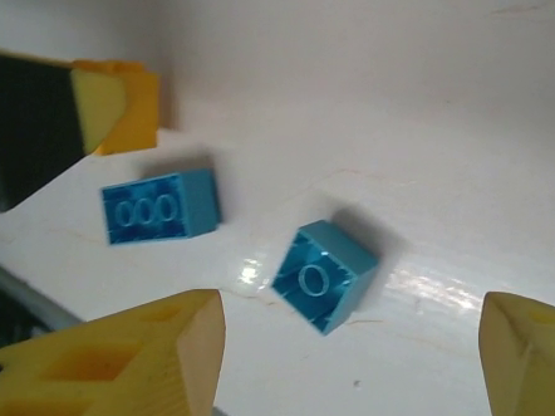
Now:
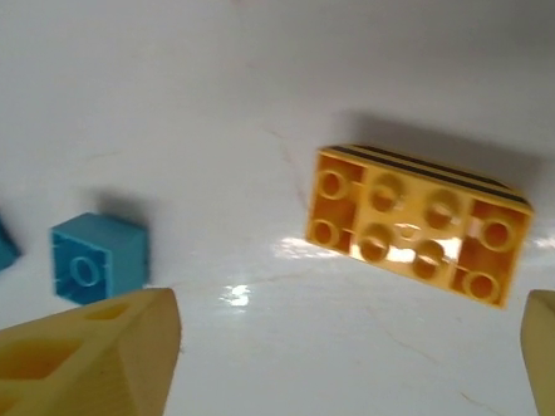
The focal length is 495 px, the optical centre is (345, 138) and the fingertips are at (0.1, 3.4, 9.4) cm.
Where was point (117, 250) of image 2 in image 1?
[359, 275]
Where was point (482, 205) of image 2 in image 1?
out of view
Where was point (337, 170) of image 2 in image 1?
out of view
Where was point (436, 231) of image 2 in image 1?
out of view
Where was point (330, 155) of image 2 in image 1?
out of view
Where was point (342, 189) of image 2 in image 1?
out of view
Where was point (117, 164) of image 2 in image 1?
[375, 188]
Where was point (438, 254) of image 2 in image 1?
out of view
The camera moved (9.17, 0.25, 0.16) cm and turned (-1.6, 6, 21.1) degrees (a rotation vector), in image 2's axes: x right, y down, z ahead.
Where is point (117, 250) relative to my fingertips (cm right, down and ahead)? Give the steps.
Match in image 1: (359, 275)
Lens distortion: small
With the camera's turn undone = (359, 275) rotated by (1.6, -6, -21.1) degrees = (354, 256)
Disparity in x = 354 − 117 = 237 px
Pixels from centre = 354 − 345 = 9 px
Depth = (focal length × move right − pixels from centre × move ahead) / disparity = (495 × 9.17 − 9 × 0.16) / 237 = (4539.15 − 1.44) / 237 = 4537.71 / 237 = 19.1 cm
Right of the camera = (x − centre x) × depth / focal length = (117 − 345) × 19.1 / 495 = -8.8 cm
Down from the camera = (y − centre y) × depth / focal length = (250 − 138) × 19.1 / 495 = 4.3 cm
From the fingertips = (right, down, depth) − fingertips = (-8.8, 4.3, 19.1) − (0.1, 3.4, 9.4) = (-8.9, 0.9, 9.7) cm
Would the fingertips close on that exact spot? no
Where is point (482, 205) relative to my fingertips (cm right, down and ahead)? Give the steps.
Match in image 1: out of view, so can't triangulate
Depth by eye ≈ 13.8 cm
Right of the camera = (x − centre x) × depth / focal length = (482 − 345) × 13.8 / 495 = 3.8 cm
Down from the camera = (y − centre y) × depth / focal length = (205 − 138) × 13.8 / 495 = 1.9 cm
From the fingertips = (right, down, depth) − fingertips = (3.8, 1.9, 13.8) − (0.1, 3.4, 9.4) = (3.7, -1.5, 4.4) cm
Would the fingertips close on that exact spot? no
